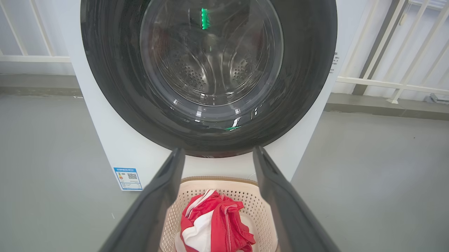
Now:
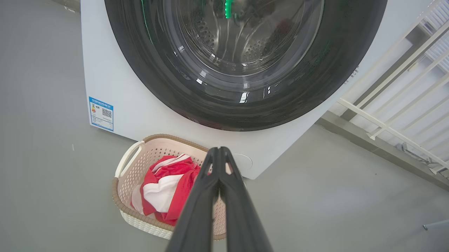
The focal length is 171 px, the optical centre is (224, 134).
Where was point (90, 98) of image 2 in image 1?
[115, 168]
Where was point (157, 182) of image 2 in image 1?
[192, 225]
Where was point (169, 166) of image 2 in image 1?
[199, 206]
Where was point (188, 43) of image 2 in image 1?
[180, 93]
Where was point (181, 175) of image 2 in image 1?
[212, 212]
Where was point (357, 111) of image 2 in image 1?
[367, 83]
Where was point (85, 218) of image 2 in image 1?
out of view
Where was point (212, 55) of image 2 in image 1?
[202, 94]
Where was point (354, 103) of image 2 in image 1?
[359, 76]
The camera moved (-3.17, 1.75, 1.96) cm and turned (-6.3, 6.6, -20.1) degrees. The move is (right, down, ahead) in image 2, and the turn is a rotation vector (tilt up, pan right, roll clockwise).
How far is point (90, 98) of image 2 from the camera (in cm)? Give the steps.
Same point in image 1: (115, 168)
Lens distortion: small
With the camera's turn undone = (115, 168) rotated by (6.3, -6.6, 20.1) degrees = (83, 105)
Parallax in x = 83 − 90 = -7 px, too small to triangulate
Depth ≈ 45.6 cm
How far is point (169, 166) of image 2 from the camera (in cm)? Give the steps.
Same point in image 1: (199, 206)
Lens distortion: small
With the camera's turn undone = (199, 206) rotated by (6.3, -6.6, 20.1) degrees = (160, 171)
Parallax in x = 160 − 169 = -9 px, too small to triangulate
Depth ≈ 45.9 cm
